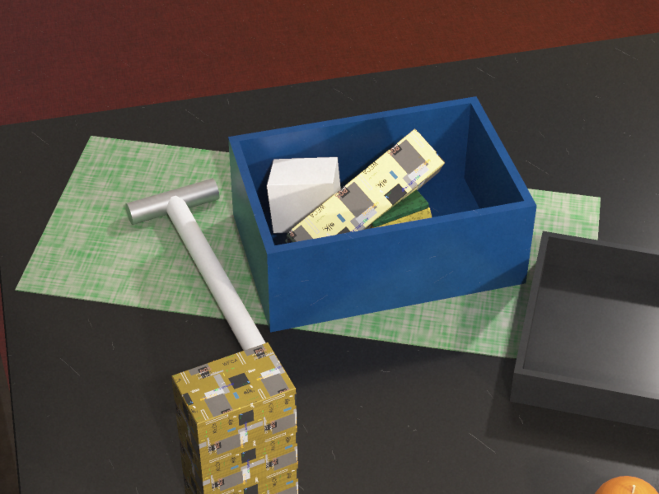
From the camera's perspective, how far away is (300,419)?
56.80 inches

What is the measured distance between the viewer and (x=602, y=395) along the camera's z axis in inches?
55.81

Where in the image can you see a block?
[300,188]

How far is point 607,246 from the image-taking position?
156.4cm

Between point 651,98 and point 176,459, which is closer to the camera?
point 176,459

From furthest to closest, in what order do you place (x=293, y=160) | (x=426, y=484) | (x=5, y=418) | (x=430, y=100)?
(x=5, y=418), (x=430, y=100), (x=293, y=160), (x=426, y=484)

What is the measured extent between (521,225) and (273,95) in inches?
18.40

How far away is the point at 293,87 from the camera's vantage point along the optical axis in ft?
6.08

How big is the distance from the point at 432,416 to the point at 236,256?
32.1 cm

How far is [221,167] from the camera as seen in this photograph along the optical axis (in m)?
1.73

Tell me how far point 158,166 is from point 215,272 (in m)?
0.23

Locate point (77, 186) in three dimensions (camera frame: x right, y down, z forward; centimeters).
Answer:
(-31.0, -7.5, 170.6)

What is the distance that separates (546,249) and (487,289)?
0.08 metres

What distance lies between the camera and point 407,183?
1540 mm

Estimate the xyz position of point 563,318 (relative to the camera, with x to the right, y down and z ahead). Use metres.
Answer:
(0.261, 0.079, 1.542)

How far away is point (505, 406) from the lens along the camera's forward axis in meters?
1.46

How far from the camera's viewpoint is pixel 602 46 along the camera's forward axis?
192.3 centimetres

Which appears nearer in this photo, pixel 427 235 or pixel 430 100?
pixel 427 235

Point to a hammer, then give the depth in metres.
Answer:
(199, 249), 1.589 metres
